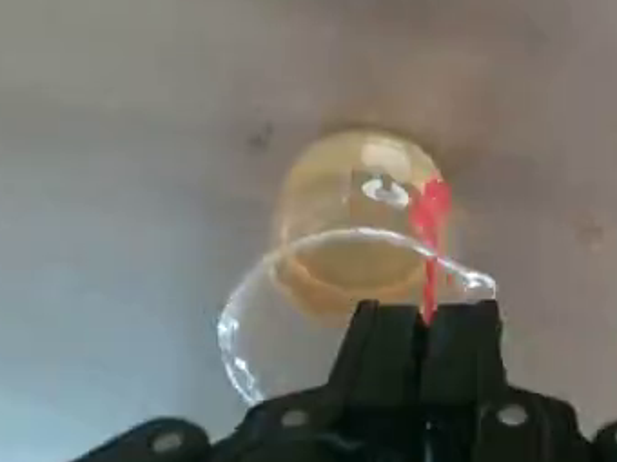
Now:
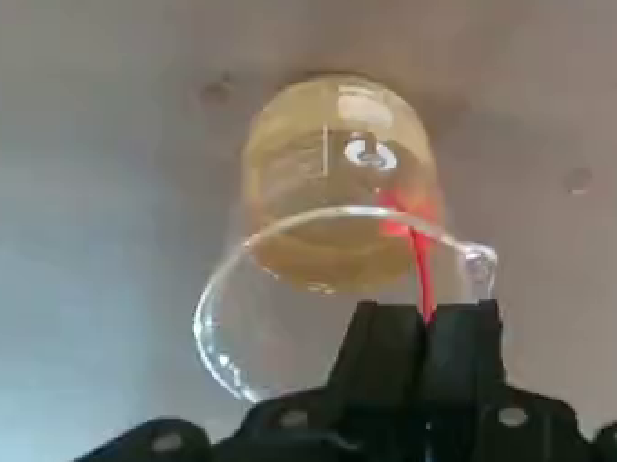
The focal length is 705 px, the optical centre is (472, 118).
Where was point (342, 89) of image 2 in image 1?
[367, 139]
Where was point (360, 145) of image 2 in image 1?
[377, 183]
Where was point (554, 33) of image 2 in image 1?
[566, 91]
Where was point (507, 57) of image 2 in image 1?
[521, 112]
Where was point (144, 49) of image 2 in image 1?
[194, 98]
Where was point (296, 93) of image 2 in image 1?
[328, 143]
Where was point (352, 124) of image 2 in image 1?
[373, 167]
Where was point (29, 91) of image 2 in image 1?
[94, 133]
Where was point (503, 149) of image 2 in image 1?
[519, 200]
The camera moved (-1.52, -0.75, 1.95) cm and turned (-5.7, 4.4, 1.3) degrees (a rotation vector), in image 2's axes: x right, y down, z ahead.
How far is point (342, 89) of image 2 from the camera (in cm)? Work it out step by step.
Match in image 1: (367, 139)
Lens distortion: small
With the camera's turn undone = (367, 139) rotated by (5.7, -4.4, -1.3) degrees = (310, 72)
Shift in x = 310 - 342 = -32 px
Pixels from centre = 310 - 472 = -162 px
Depth = (focal length * move right - pixels from centre * move ahead) / shift = (705 * (-1.52) - (-162) * 1.95) / (-32) = (-1071.6 - (-315.9)) / (-32) = -755.7 / (-32) = 23.6 cm
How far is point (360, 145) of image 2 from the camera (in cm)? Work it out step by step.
Match in image 1: (377, 183)
Lens distortion: small
With the camera's turn undone = (377, 183) rotated by (5.7, -4.4, -1.3) degrees = (322, 116)
Shift in x = 322 - 360 = -38 px
Pixels from centre = 322 - 472 = -150 px
Depth = (focal length * move right - pixels from centre * move ahead) / shift = (705 * (-1.52) - (-150) * 1.95) / (-38) = (-1071.6 - (-292.5)) / (-38) = -779.1 / (-38) = 20.5 cm
